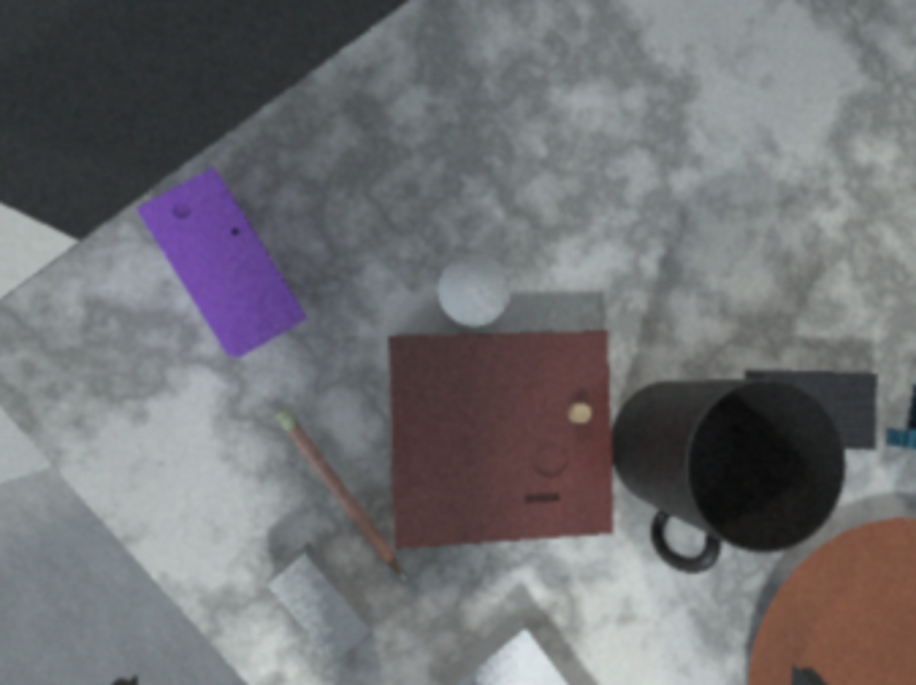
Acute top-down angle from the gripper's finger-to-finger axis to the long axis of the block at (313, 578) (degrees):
51 degrees
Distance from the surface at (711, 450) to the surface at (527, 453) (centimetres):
14.3 cm
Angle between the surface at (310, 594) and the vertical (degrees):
90 degrees
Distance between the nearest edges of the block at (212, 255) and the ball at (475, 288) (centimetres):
8.6 cm
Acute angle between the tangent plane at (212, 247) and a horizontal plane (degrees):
0 degrees
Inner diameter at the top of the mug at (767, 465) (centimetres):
9.3 cm
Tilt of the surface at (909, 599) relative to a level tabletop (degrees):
1 degree
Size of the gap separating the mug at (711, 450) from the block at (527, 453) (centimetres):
0.8 cm
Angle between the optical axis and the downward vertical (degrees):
8 degrees
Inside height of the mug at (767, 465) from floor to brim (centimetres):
12.2 cm
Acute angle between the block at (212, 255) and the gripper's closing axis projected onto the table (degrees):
59 degrees
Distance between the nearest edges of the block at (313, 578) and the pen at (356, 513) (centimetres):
2.9 cm
